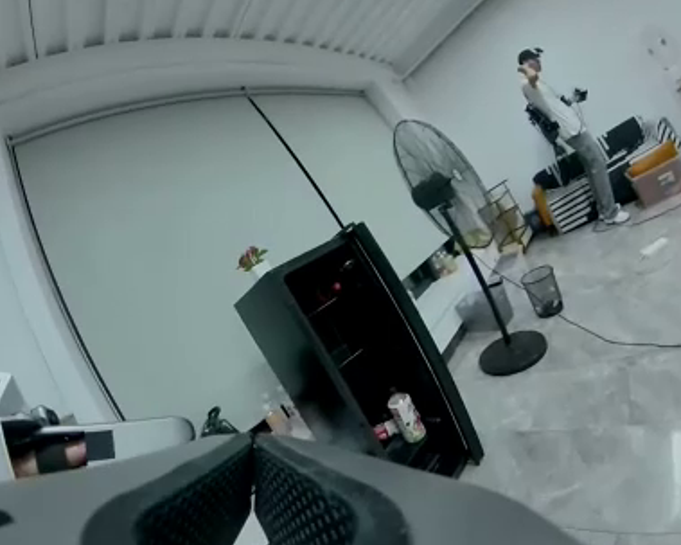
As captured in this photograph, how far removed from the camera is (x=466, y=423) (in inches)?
36.96

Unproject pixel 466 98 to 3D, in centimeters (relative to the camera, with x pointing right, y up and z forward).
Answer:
(172.4, 223.7, 332.3)

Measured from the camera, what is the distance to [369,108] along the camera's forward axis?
3.109 meters

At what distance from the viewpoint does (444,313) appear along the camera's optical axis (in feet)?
6.706

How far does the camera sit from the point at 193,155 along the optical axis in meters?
1.452

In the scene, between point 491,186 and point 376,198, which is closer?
point 376,198

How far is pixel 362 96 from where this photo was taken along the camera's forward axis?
124.19 inches

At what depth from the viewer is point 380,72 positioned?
3.254m

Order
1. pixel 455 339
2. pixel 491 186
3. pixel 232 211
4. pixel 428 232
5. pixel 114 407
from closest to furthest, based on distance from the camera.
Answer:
1. pixel 114 407
2. pixel 232 211
3. pixel 455 339
4. pixel 428 232
5. pixel 491 186

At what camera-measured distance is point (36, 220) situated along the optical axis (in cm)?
78.4

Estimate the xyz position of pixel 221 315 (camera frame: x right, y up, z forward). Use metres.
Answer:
(-0.570, -0.206, 1.218)

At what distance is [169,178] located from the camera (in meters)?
1.304

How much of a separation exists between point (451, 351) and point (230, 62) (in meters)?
2.682

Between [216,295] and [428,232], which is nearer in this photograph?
[216,295]

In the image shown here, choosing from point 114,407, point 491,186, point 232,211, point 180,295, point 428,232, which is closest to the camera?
point 114,407

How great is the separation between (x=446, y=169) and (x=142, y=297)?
1.646 m

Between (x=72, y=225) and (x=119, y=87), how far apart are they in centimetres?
97.1

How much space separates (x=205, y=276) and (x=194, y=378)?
0.514 metres

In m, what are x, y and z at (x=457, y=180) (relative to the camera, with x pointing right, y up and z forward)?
(0.628, 0.482, 1.454)

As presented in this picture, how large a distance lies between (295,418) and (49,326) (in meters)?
1.113

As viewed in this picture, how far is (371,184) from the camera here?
2.413m

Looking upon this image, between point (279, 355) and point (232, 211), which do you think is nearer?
point (279, 355)

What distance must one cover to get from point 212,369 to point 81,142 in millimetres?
1514
